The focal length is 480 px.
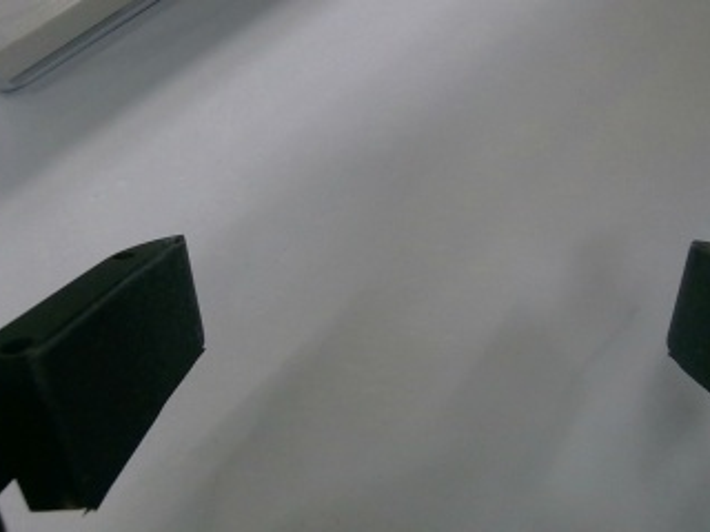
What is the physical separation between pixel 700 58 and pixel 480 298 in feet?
0.361

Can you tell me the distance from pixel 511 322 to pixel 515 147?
0.183ft

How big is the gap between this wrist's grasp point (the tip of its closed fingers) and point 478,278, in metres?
0.021

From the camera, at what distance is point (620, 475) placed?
0.331 feet

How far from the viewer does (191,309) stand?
3.62 inches

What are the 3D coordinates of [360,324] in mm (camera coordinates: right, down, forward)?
(2, 15, 127)

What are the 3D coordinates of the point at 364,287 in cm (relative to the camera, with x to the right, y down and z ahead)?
(0.3, 0.6, 13.1)

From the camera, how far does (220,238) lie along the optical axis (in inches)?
5.77

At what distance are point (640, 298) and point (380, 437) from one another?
7.4 centimetres

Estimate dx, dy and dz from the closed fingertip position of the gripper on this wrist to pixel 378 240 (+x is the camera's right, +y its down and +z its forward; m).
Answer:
(-0.014, -0.009, 0.027)

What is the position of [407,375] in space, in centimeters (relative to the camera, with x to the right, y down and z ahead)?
(1.3, 2.7, 11.9)

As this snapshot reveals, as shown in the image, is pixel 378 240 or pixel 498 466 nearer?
pixel 498 466

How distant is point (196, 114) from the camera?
0.170 m

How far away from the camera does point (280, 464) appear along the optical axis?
0.116 metres

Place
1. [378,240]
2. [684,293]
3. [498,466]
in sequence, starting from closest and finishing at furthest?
[684,293]
[498,466]
[378,240]

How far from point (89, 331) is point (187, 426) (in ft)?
0.217

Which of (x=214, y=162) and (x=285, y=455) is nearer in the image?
(x=285, y=455)

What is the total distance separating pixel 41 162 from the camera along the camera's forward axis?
173mm

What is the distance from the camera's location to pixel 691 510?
95 millimetres

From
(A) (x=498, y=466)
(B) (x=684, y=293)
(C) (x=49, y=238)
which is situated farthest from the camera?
(C) (x=49, y=238)

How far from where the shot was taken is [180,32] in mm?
189

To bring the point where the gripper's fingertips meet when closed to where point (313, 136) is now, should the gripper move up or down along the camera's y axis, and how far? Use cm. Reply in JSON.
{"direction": "up", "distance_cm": 4.4}

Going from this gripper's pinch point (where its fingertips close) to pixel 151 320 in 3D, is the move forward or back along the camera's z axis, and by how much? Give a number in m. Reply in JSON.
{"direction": "back", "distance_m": 0.031}

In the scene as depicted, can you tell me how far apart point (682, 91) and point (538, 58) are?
0.046 meters

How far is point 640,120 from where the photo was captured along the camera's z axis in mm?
138

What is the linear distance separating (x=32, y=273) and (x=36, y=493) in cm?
10.8
